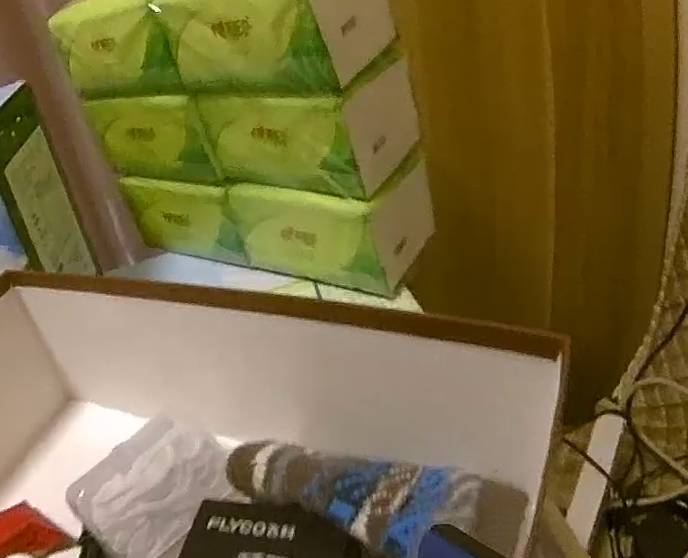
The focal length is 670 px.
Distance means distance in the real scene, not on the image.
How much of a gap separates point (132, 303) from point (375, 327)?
5.75 inches

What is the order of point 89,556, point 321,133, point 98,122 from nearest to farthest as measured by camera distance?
1. point 89,556
2. point 321,133
3. point 98,122

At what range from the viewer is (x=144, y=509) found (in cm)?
33.3

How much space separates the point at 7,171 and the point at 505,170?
1.629ft

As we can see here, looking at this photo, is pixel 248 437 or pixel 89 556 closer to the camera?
pixel 89 556

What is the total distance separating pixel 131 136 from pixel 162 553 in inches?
13.97

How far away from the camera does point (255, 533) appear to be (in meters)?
0.302

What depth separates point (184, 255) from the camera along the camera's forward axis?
0.613m

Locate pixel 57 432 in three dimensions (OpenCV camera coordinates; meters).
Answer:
(-0.199, 0.106, 0.438)

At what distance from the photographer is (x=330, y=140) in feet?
1.479

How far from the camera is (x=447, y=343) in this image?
306 millimetres

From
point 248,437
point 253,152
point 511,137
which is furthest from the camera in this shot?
point 511,137

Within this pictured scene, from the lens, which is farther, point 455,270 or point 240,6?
point 455,270

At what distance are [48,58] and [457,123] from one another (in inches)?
38.24

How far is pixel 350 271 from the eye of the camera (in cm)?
51.3

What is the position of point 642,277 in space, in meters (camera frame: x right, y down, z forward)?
(0.420, -0.014, 0.891)

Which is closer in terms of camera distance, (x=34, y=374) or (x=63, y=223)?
(x=34, y=374)

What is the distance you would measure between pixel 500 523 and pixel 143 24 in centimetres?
40.1

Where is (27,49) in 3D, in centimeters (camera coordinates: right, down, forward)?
(-61.4, -48.8, 122.3)

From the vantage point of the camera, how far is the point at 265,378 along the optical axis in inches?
14.48

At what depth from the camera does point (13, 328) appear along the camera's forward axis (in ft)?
1.339

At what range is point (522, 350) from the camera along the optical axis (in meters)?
0.293

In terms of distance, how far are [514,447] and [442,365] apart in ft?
0.193
